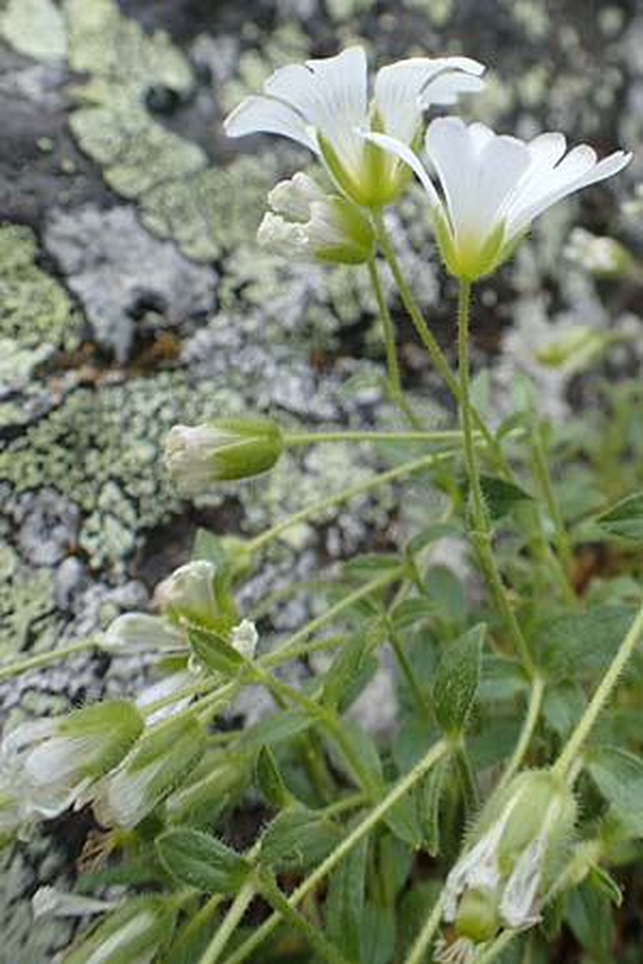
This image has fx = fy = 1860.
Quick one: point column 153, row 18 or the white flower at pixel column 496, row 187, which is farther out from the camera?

point column 153, row 18

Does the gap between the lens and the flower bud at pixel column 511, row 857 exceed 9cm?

yes

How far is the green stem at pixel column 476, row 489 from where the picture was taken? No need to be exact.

20cm

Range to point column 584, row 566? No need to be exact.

30cm

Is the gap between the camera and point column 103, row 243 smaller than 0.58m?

yes

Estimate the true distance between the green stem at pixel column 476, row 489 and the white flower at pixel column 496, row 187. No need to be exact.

3cm

